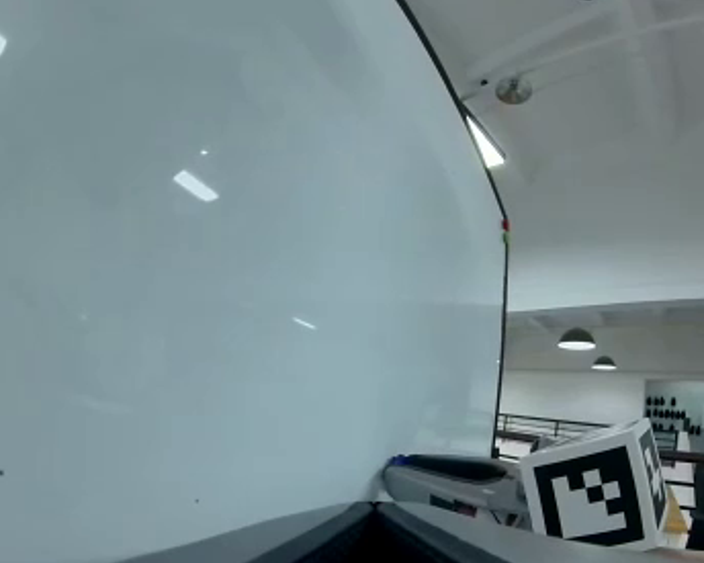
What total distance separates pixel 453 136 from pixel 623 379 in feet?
26.193

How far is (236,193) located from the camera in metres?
0.149

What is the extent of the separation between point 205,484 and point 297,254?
0.127 metres

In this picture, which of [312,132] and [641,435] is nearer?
[641,435]

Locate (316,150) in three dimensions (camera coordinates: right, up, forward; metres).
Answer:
(-0.023, 0.083, 0.196)

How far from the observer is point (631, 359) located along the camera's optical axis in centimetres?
525.5

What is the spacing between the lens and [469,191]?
466 millimetres

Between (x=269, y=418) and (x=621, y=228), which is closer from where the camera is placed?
(x=269, y=418)

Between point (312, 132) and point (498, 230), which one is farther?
point (498, 230)

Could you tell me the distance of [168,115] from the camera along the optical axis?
4.85 inches

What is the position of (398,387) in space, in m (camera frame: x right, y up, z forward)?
(0.040, -0.092, 0.254)

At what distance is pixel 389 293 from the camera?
25.4 centimetres

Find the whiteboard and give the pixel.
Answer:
(99,277)

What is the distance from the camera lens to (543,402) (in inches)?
219.68

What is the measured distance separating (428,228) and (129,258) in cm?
27.7

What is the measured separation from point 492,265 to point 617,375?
7.642 m

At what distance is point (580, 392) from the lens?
5.431 meters

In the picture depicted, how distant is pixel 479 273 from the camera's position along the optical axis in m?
0.490
